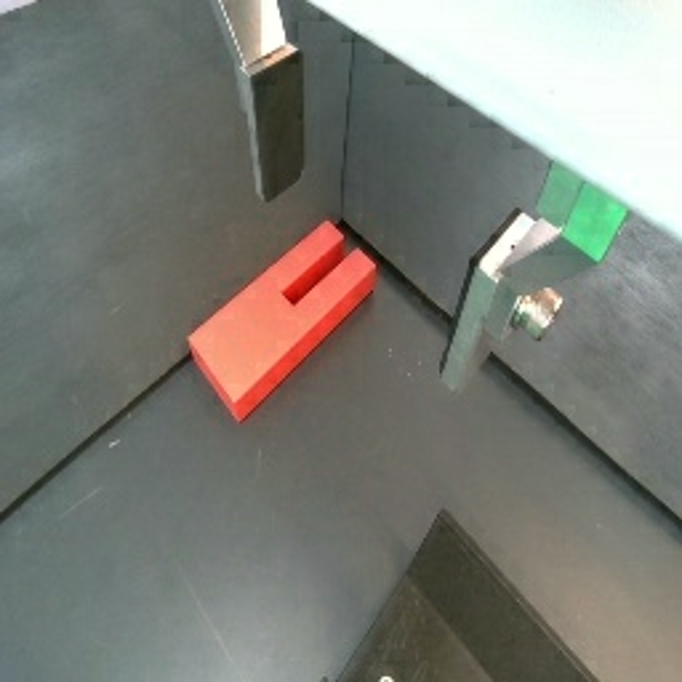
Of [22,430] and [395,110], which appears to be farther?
[395,110]

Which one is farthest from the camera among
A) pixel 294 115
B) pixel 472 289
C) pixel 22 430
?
pixel 22 430

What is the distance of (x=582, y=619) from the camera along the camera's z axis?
0.841 ft

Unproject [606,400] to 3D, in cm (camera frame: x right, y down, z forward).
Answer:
(19.6, 3.1, 29.7)

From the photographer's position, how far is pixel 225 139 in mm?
344

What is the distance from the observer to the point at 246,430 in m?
0.32

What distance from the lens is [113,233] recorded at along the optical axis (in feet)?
1.00

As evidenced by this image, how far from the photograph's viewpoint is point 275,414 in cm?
32.1

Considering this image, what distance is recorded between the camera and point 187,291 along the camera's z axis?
0.34m

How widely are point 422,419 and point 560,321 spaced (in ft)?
0.39

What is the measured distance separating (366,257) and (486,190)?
0.11m

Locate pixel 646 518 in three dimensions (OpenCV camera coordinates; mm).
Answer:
(216, 90, 285)

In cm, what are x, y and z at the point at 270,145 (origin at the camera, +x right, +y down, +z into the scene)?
(-2.4, -5.7, 16.0)

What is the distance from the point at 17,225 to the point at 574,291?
392 mm

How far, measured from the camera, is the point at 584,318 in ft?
1.00

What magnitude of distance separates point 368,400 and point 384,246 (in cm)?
11.7

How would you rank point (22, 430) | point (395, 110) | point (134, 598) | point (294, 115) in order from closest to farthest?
point (294, 115), point (134, 598), point (22, 430), point (395, 110)

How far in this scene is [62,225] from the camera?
0.29m

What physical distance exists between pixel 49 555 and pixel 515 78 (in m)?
0.33

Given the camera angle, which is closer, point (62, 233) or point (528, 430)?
point (62, 233)

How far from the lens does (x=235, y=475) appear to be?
0.30m

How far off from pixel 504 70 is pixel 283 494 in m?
0.26
